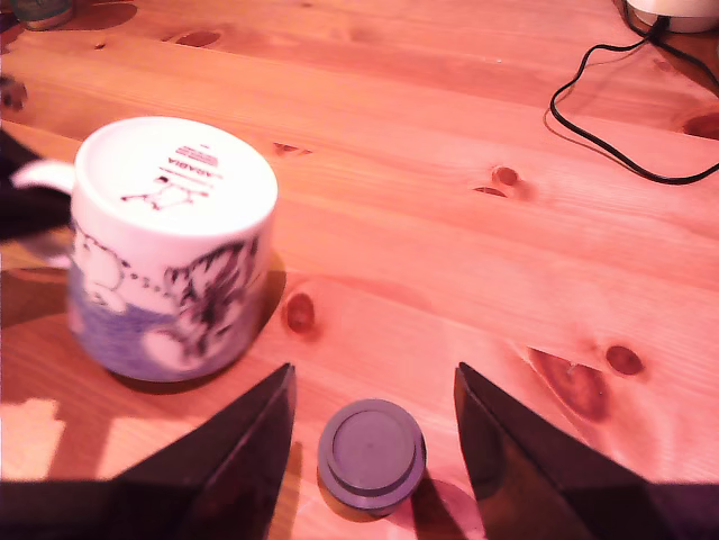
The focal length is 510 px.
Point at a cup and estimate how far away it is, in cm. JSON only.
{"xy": [170, 241], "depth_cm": 17.9}
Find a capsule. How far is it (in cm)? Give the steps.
Position in the image: (371, 453)
Edge pixels: (339, 502), (404, 409)
Apparent size = sqrt((404 - 339)**2 + (502 - 409)**2) = 113 px
True size ~ 3.7 cm
Depth = focal length * true size / apparent size = 510 * 3.7 / 113 = 16.7 cm
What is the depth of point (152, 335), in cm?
20.6
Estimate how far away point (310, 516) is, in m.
0.200
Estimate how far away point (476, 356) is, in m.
0.239
